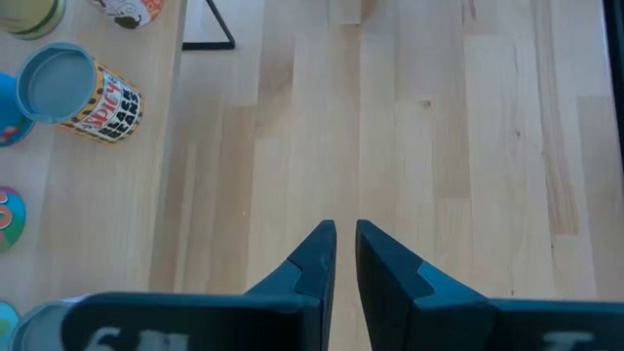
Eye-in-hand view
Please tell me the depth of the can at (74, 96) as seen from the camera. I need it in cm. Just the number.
24
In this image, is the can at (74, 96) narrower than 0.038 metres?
no
